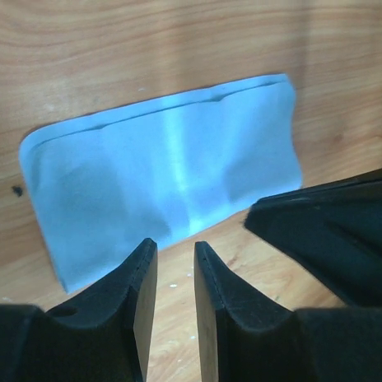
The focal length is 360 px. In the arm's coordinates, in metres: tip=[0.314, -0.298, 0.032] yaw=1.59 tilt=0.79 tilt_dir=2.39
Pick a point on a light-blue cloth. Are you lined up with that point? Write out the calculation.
Light-blue cloth: at (166, 177)
Where the gripper would land if it went straight down: (150, 229)
Offset right in the picture: about 0.008 m
Offset up in the picture: about 0.024 m
Picture right, in the arm's axes = (cos(yaw), sin(yaw)) = (cos(1.59), sin(1.59)) = (-0.019, 1.000)
Picture up, in the arm's axes = (-sin(yaw), cos(yaw)) = (-1.000, -0.019)
Move = offset right * picture right + offset up * picture up = 0.008 * (-0.019, 1.000) + 0.024 * (-1.000, -0.019) = (-0.024, 0.008) m
Target = tip + move = (0.314, -0.298) + (-0.024, 0.008) = (0.290, -0.290) m
Distance to move = sqrt((-0.024)^2 + 0.008^2) = 0.025 m
Lined up (within 0.02 m)? 0.025 >= 0.02, so no
